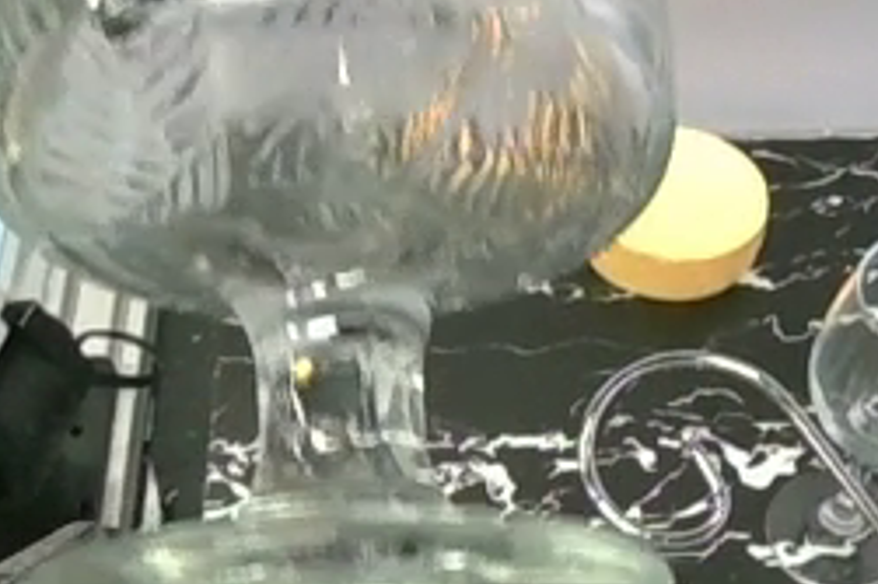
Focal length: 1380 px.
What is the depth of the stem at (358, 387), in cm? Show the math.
Real span ≈ 1.4 cm
Opposite edges: (259, 391), (419, 386)
Apparent span = √((419 − 259)² + (391 − 386)²) = 160 px
Depth = focal length × real span / apparent span = 1380 × 1.4 / 160 = 12.1 cm
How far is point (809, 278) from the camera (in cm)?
79.6
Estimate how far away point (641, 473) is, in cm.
71.8
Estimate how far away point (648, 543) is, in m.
0.694
